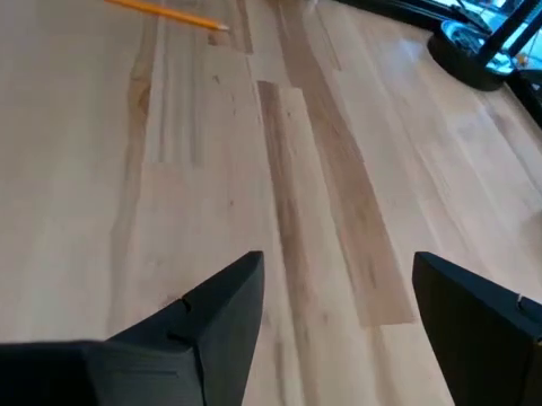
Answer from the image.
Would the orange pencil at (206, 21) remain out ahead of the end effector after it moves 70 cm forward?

no

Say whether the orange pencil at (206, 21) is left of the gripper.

yes

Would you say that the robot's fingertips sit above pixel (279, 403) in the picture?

yes

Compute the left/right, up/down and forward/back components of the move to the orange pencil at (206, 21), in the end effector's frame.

left 11.2 cm, up 9.9 cm, forward 30.3 cm

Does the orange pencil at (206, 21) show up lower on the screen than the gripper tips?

no

